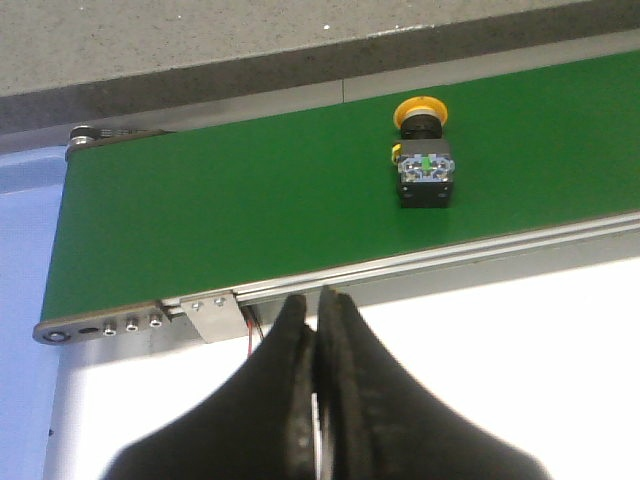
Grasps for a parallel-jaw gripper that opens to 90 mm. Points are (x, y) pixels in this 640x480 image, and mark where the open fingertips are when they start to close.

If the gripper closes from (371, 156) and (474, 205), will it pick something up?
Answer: Yes

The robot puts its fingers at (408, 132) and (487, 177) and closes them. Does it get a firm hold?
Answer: No

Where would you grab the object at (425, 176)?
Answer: [[381, 181], [463, 176]]

